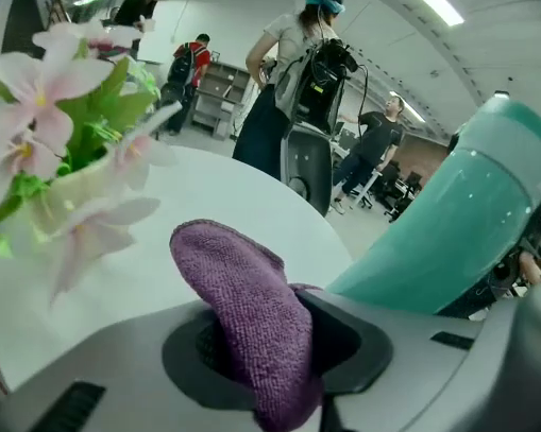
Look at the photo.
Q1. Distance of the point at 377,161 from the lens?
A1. Roughly 1765 millimetres.

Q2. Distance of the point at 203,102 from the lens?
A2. Roughly 2464 millimetres.

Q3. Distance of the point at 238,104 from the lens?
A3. Roughly 2407 millimetres.

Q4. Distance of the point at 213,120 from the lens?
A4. Roughly 2655 millimetres.

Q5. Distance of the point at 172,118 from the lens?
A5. Roughly 2062 millimetres.

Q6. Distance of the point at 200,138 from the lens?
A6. Roughly 2321 millimetres.

